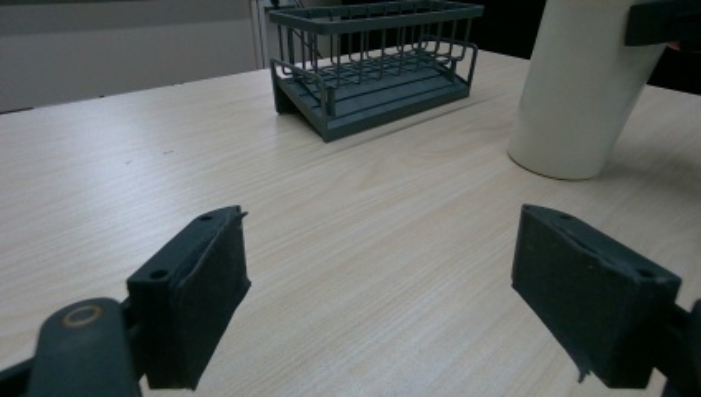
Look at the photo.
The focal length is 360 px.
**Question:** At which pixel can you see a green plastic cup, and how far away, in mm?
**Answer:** There isn't a green plastic cup in this view.

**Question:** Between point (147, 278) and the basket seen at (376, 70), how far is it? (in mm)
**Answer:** Roughly 431 mm.

